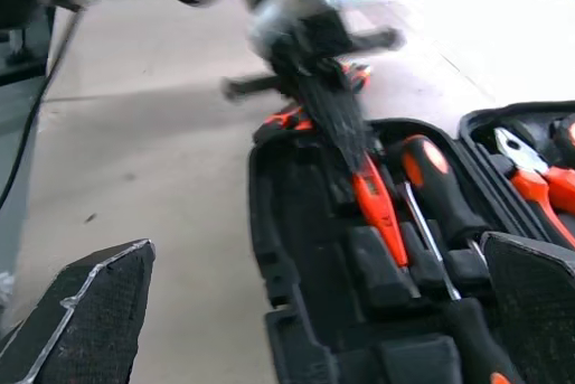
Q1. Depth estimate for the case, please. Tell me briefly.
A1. About 195 millimetres.

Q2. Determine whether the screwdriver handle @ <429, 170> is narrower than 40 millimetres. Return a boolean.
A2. true

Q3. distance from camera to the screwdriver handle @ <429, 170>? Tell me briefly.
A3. About 259 millimetres.

